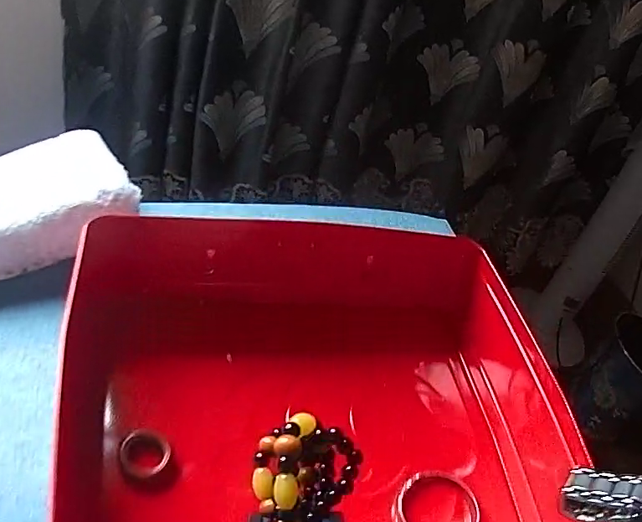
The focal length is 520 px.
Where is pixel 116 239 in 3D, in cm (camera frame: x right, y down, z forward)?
(-11.4, -1.6, 27.5)

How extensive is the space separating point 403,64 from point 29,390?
874mm

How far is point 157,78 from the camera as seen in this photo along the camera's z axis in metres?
0.77

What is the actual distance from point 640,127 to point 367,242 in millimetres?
940

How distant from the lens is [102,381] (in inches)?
10.22

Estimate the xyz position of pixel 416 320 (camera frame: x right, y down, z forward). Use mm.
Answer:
(68, 41, 362)

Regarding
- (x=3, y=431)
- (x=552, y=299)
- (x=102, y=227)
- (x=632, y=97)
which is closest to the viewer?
(x=3, y=431)

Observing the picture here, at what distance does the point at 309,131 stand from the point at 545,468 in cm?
76.8

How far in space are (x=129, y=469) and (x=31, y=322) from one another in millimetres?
124

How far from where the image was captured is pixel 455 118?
100.2 cm

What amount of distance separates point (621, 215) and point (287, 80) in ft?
2.41

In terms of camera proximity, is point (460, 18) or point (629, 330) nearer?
point (460, 18)

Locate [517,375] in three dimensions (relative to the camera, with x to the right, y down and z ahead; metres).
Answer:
(0.120, 0.064, 0.290)

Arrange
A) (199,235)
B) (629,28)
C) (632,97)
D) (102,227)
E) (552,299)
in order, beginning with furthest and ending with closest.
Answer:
(552,299)
(632,97)
(629,28)
(199,235)
(102,227)

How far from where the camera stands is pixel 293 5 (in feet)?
2.38

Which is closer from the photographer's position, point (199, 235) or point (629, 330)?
point (199, 235)

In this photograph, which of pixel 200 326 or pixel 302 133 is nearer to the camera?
pixel 200 326

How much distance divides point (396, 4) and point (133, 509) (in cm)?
83.2

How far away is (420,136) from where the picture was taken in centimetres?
106.4

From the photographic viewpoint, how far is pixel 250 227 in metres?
0.30

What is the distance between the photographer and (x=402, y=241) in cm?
32.6

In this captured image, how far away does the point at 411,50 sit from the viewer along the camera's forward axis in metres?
0.91

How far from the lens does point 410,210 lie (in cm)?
116.3
